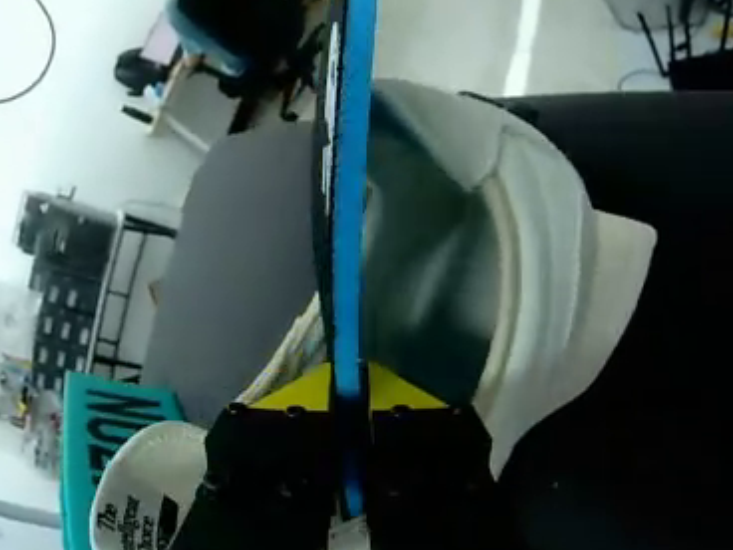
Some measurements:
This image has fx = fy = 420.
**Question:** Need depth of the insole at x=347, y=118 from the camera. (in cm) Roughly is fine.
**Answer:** It's about 7 cm away.

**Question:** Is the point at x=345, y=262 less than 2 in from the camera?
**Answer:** no

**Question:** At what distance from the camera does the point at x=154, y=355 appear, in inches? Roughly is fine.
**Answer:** It's 26 in away.

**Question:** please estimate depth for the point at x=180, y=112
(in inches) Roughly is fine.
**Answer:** I'd estimate 100 in.

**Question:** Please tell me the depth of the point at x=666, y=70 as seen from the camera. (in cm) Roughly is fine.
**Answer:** Around 66 cm.

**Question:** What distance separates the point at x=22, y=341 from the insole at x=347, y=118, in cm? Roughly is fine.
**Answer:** 295 cm or so.

